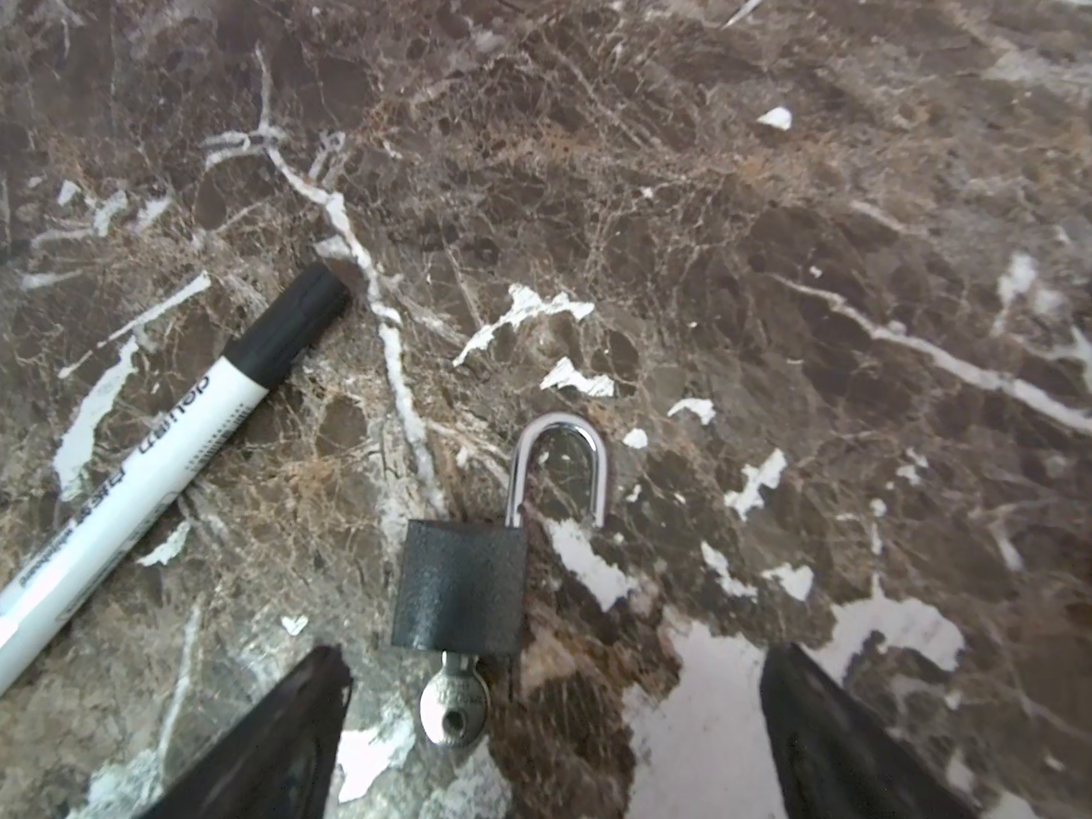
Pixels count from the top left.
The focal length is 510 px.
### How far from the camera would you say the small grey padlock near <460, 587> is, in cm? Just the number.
12.3

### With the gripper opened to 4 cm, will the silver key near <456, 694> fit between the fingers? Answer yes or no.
Yes

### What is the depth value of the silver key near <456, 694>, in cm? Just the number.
12.2

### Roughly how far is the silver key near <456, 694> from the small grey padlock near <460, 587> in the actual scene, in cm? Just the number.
2.4

